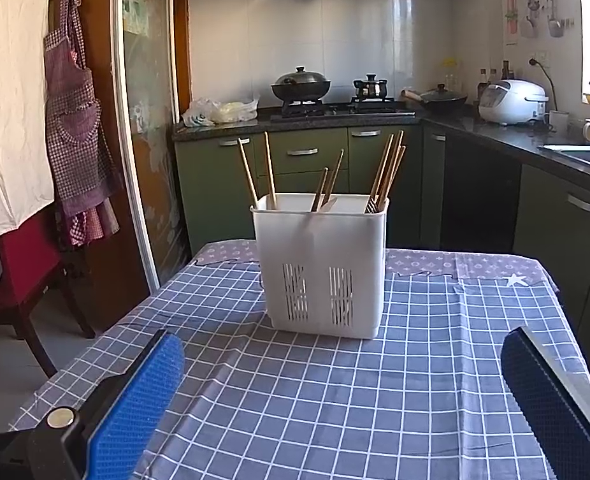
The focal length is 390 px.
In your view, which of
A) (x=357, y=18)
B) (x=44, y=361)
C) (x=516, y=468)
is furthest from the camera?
(x=357, y=18)

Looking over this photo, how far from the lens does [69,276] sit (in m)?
1.57

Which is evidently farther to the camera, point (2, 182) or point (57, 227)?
point (57, 227)

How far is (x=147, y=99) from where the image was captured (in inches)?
61.37

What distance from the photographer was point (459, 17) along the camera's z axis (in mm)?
2079

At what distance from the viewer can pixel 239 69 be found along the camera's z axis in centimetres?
222.6

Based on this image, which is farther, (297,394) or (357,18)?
(357,18)

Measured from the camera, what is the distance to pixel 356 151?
192.9cm

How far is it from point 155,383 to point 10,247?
137.3 centimetres

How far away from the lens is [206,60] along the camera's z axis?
7.187 ft

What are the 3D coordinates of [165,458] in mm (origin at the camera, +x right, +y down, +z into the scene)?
(-122, 196, 302)

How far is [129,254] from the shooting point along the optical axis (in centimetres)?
148.4

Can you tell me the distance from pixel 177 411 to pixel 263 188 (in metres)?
1.69

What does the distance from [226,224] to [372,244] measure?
1729 mm

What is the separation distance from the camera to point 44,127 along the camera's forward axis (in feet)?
3.87

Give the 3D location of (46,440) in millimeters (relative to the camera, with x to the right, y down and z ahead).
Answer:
(-53, 41, 62)

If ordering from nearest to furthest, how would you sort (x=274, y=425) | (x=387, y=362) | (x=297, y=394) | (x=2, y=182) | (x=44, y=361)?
1. (x=274, y=425)
2. (x=297, y=394)
3. (x=387, y=362)
4. (x=2, y=182)
5. (x=44, y=361)

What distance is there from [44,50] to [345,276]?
4.691 ft

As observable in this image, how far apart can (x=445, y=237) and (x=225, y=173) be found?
44.43 inches

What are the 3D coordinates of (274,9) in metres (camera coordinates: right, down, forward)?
(-0.154, -1.391, 2.098)

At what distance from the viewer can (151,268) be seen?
148.0cm

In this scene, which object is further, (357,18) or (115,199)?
(357,18)

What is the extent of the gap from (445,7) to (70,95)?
2.27m
